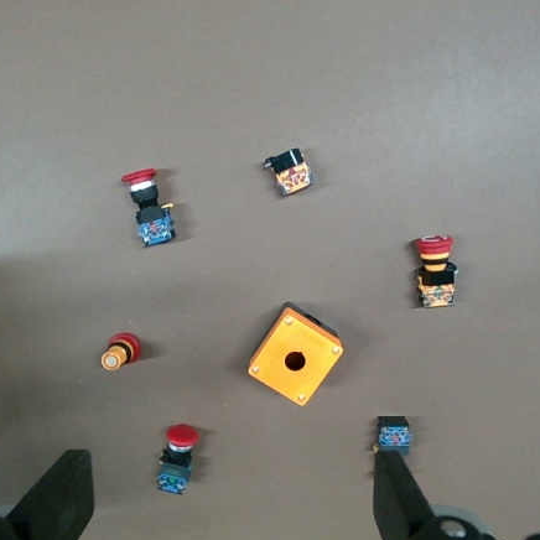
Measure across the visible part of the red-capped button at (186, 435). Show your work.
Physical size ≈ 3.8 cm
Edge pixels: (166, 435), (198, 435)
Size in pixels = 198 - 166 = 32 px
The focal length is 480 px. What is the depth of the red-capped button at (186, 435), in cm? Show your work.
Depth = focal length · physical size / size in pixels = 480 · 3.8 / 32 = 57.0 cm
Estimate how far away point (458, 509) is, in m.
0.61
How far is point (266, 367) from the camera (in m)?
0.50
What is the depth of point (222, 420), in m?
0.59
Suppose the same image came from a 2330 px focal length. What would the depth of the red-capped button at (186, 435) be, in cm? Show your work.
Depth = focal length · physical size / size in pixels = 2330 · 3.8 / 32 = 276.7 cm
